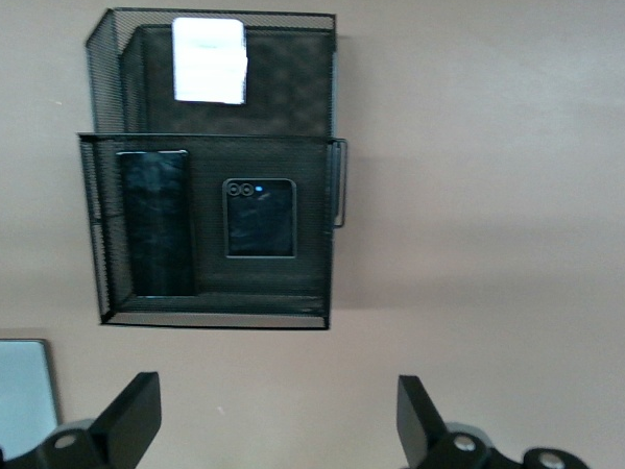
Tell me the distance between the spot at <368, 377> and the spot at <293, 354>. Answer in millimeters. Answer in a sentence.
The estimated distance from the spot at <293, 354> to the spot at <368, 377> is 120 mm.
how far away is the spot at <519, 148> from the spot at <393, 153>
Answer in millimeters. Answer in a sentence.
In the real scene, the spot at <393, 153> and the spot at <519, 148> are separated by 167 mm, point to point.
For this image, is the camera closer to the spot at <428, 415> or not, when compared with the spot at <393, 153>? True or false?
True.
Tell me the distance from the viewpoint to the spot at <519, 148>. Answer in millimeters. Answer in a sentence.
The range from the camera to the spot at <519, 148> is 537 mm.
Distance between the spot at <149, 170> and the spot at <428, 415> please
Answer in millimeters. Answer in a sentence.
Measured in 3D, the distance from the spot at <149, 170> to the spot at <428, 415> is 364 mm.
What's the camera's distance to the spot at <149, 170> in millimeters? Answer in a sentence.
The range from the camera to the spot at <149, 170> is 401 mm.
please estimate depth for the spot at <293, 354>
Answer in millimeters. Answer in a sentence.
From the lens, the spot at <293, 354> is about 602 mm away.
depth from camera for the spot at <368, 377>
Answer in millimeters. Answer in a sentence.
The distance between the camera and the spot at <368, 377> comes out to 611 mm.
